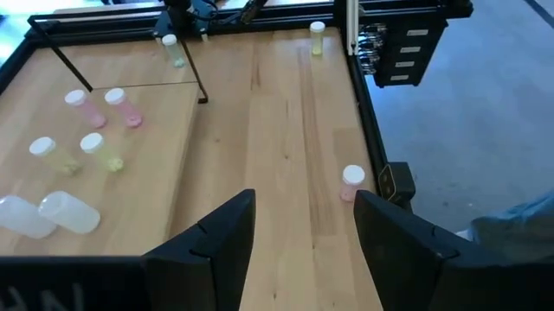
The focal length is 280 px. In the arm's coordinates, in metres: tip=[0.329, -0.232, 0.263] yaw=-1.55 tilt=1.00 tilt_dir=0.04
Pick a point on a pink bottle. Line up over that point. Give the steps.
Pink bottle: at (116, 98)
Spot straight below the gripper: below the picture
Error right in the picture ≈ -0.246 m
Error up in the picture ≈ 0.252 m
Picture right, in the arm's axes = (cos(yaw), sin(yaw)) = (cos(-1.55), sin(-1.55)) = (0.021, -1.000)
Picture up, in the arm's axes = (-sin(yaw), cos(yaw)) = (1.000, 0.021)
Move = error right × picture right + error up × picture up = -0.246 × (0.021, -1.000) + 0.252 × (1.000, 0.021) = (0.247, 0.251) m
New position = tip + move = (0.329, -0.232) + (0.247, 0.251) = (0.576, 0.019) m
Distance to move = √(0.247² + 0.251²) = 0.352 m
Lined up already (within 0.02 m)? 0.352 ≥ 0.02, so no
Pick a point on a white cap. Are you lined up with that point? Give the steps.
White cap: at (43, 145)
Spot straight below the gripper: below the picture
Error right in the picture ≈ -0.315 m
Error up in the picture ≈ 0.174 m
Picture right, in the arm's axes = (cos(yaw), sin(yaw)) = (cos(-1.55), sin(-1.55)) = (0.021, -1.000)
Picture up, in the arm's axes = (-sin(yaw), cos(yaw)) = (1.000, 0.021)
Move = error right × picture right + error up × picture up = -0.315 × (0.021, -1.000) + 0.174 × (1.000, 0.021) = (0.167, 0.319) m
New position = tip + move = (0.329, -0.232) + (0.167, 0.319) = (0.496, 0.087) m
Distance to move = √(0.167² + 0.319²) = 0.360 m
Lined up (within 0.02 m)? 0.360 ≥ 0.02, so no
